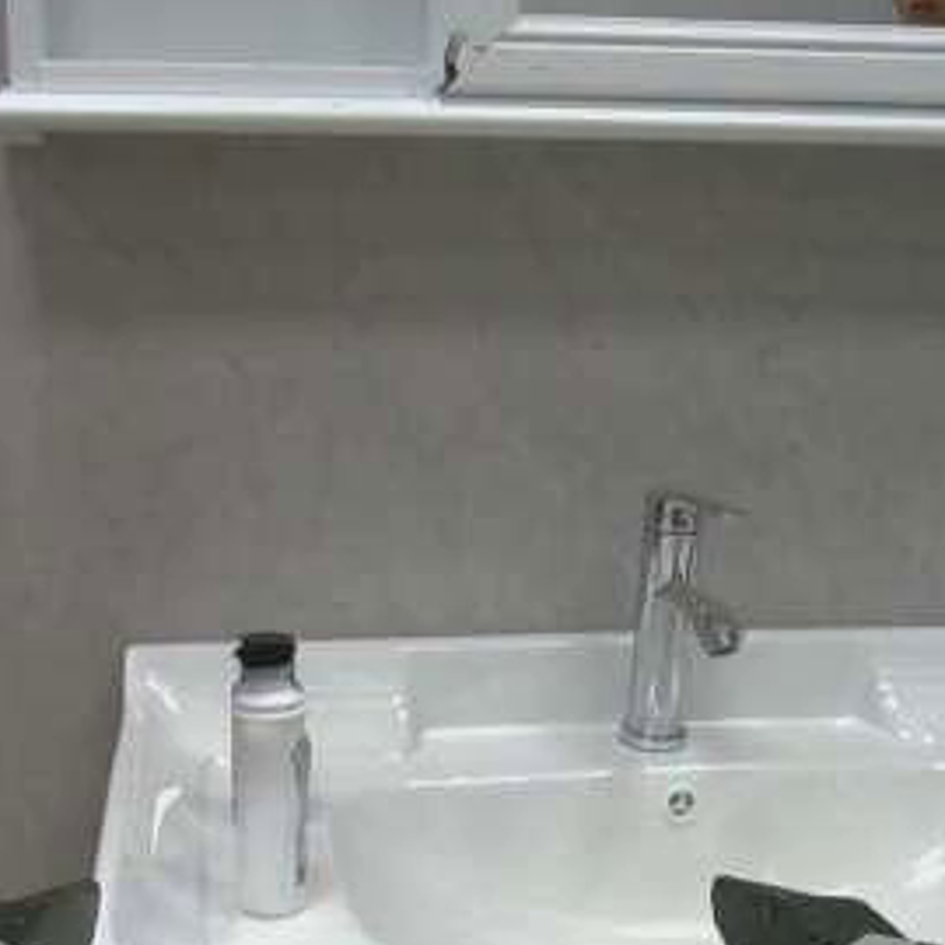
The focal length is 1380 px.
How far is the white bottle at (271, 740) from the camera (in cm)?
74.4
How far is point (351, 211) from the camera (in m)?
1.008
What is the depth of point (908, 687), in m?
1.091
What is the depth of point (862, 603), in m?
1.118
